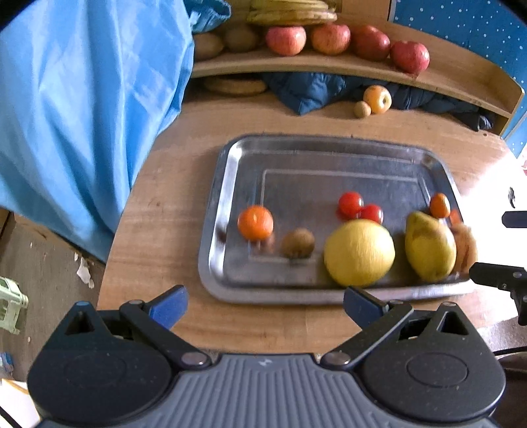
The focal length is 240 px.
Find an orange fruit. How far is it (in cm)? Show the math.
Pixel: (255, 222)
Edges: (255, 205), (255, 243)
Apparent span = 243 − 205 = 38 px
True span ≈ 3.6 cm
Depth = focal length × true span / apparent span = 240 × 3.6 / 38 = 22.7 cm
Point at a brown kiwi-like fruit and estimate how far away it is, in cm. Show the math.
Pixel: (297, 243)
Edges: (281, 243), (315, 243)
Apparent span = 315 − 281 = 34 px
True span ≈ 3.0 cm
Depth = focal length × true span / apparent span = 240 × 3.0 / 34 = 21.2 cm
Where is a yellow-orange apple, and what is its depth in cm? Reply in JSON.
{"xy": [377, 98], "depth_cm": 30.5}
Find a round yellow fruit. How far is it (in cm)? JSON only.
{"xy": [358, 252], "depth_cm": 17.5}
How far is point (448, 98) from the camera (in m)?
0.309
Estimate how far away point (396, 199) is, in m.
0.251
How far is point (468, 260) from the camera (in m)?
0.174
